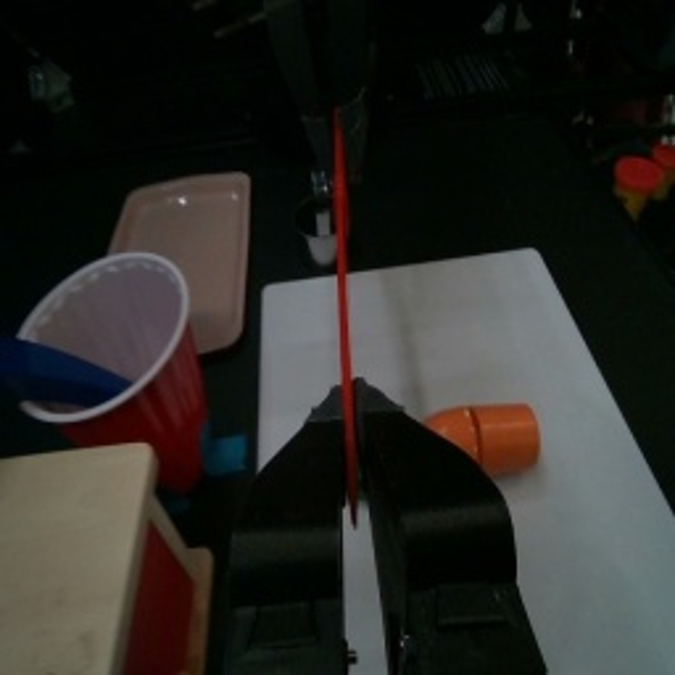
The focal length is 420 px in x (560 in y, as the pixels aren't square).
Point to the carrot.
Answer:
[489, 433]

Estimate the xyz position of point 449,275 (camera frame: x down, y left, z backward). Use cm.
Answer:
(-4.3, -9.8, -36.5)

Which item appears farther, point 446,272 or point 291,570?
point 446,272

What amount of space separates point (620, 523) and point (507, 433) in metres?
0.082

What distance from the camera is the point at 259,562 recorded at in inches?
2.79

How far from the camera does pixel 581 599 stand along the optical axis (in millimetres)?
231

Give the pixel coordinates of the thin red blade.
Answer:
[341, 317]

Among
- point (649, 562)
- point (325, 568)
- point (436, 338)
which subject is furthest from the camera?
point (436, 338)

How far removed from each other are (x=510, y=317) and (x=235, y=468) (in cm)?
23.1

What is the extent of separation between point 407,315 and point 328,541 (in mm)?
282

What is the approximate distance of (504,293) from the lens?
0.350m

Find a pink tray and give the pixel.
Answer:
(180, 251)

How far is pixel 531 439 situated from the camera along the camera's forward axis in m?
0.253

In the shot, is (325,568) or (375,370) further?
(375,370)

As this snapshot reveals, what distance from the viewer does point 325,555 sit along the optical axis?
0.071m

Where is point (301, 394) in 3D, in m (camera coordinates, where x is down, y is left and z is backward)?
(0.030, 0.028, -0.311)

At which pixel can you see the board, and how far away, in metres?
(423,370), 0.315 metres

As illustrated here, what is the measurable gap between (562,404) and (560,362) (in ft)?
0.098

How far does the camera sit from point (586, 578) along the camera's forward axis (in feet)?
0.776

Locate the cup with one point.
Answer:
(106, 357)

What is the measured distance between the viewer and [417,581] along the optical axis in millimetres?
72

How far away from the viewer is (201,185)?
0.447 metres
